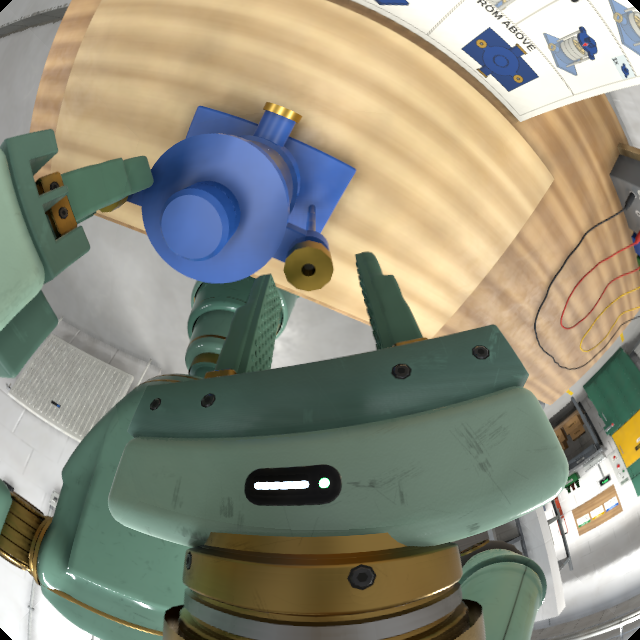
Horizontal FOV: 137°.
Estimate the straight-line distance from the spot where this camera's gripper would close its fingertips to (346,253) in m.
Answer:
0.188

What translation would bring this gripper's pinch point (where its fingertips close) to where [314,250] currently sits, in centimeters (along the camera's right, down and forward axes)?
(-0.1, -1.6, -0.2)

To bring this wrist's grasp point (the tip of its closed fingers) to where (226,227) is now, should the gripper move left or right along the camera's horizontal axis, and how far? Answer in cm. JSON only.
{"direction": "left", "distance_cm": 4.8}

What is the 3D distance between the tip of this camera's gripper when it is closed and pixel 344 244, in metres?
0.184

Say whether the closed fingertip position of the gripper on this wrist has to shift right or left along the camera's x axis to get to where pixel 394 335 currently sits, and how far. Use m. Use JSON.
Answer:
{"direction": "right", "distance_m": 0.027}

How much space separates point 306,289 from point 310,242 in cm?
2.9

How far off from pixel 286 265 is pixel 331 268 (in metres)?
0.027

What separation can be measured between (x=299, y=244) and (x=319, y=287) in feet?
0.096

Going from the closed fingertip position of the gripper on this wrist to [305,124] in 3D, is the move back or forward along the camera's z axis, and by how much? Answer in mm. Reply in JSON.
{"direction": "forward", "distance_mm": 79}

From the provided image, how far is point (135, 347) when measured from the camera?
5.287 feet

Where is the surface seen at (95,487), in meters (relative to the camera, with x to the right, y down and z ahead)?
(-0.286, 0.213, 0.206)

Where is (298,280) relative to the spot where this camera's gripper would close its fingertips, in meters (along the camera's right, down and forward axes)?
(-0.011, 0.000, 0.010)

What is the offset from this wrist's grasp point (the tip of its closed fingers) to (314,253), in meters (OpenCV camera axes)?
(-0.001, -0.014, -0.001)

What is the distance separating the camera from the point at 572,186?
0.815 ft

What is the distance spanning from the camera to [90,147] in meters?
0.207

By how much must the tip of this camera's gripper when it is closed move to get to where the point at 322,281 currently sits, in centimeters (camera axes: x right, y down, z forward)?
(0.4, 0.0, 1.1)

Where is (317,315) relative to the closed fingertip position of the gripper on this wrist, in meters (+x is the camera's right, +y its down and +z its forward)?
(-0.012, -0.001, 1.310)

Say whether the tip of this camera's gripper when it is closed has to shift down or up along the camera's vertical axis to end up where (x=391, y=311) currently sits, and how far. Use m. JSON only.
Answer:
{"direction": "down", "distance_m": 0.021}

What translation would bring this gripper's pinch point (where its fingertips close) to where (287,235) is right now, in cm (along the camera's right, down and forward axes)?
(-1.9, -3.0, 1.2)

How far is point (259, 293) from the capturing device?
0.433 feet
